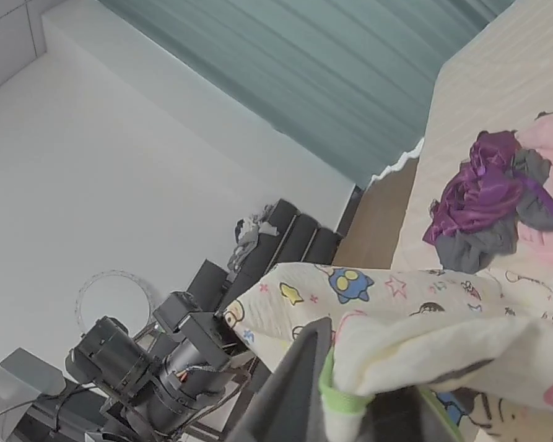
The point at 223,120 has a depth from the camera of 7ft.
The point at 374,36 is at a depth of 5ft.
The point at 247,136 has a depth from the camera of 8ft.
